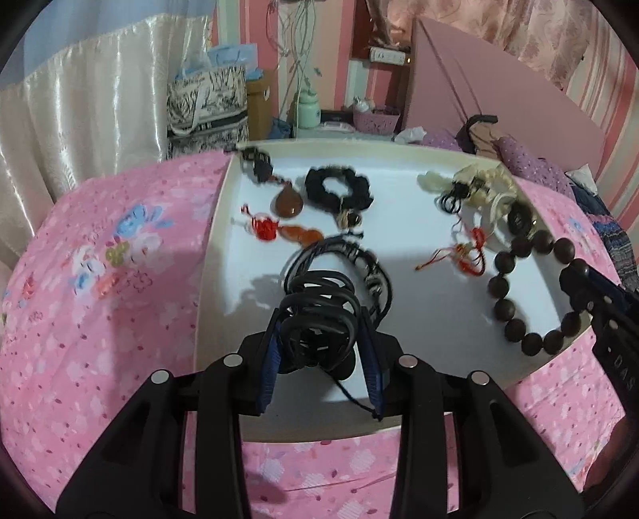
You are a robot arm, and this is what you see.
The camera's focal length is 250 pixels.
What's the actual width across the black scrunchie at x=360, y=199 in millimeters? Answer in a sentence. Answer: My estimate is 57 millimeters.
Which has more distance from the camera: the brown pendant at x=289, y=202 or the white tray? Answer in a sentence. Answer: That's the brown pendant.
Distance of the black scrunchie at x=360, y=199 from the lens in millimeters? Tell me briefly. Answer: Approximately 207 millimeters.
